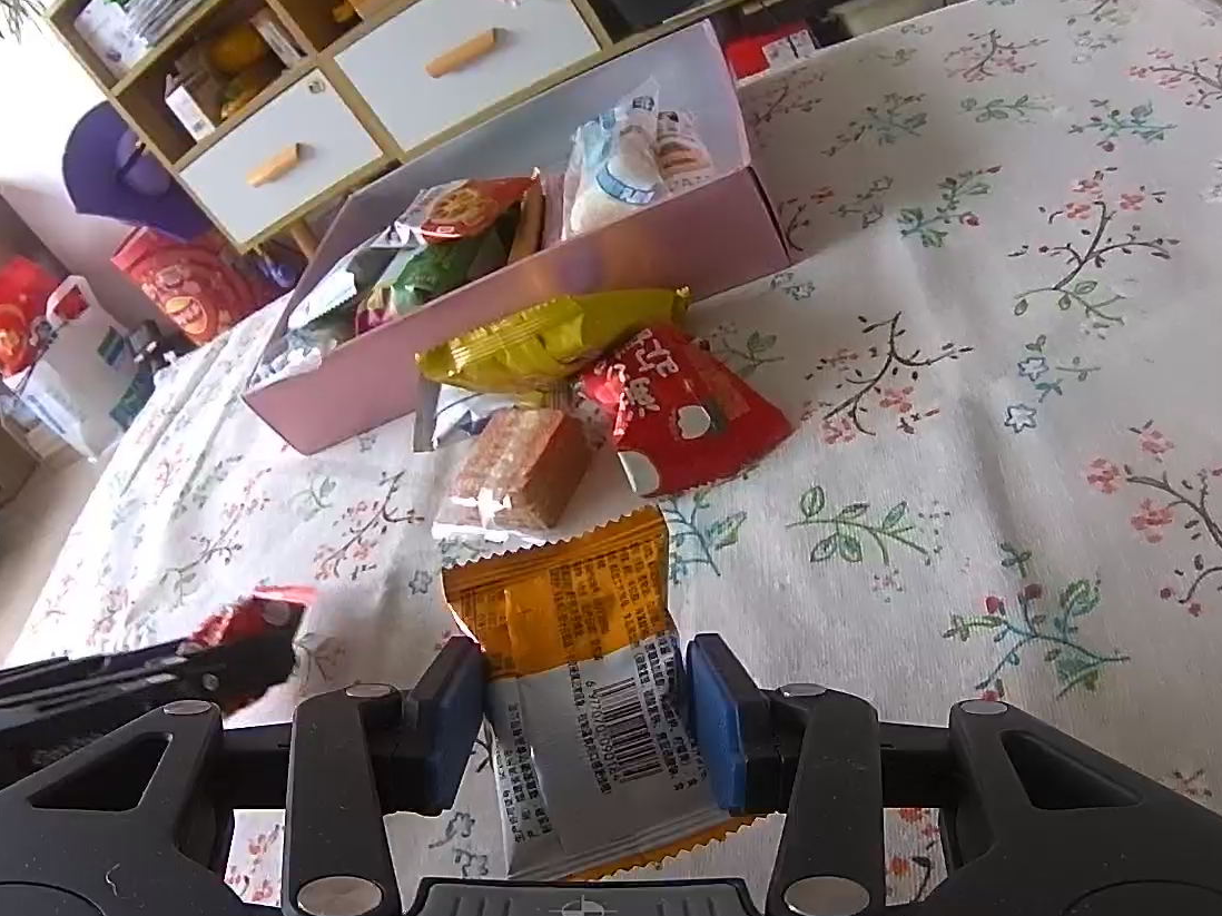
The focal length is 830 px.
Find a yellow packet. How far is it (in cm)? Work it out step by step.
Pixel: (538, 346)
Edges: (544, 301), (570, 377)
Span in the image = sqrt((570 - 544)**2 + (377 - 301)**2) = 80 px
True span ~ 2.6 cm
Depth = focal length * true span / span in the image = 830 * 2.6 / 80 = 27.0 cm
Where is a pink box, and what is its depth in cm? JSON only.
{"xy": [705, 240], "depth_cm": 29.8}
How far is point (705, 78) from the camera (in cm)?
42.4
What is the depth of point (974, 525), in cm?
19.0
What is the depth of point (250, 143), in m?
1.23
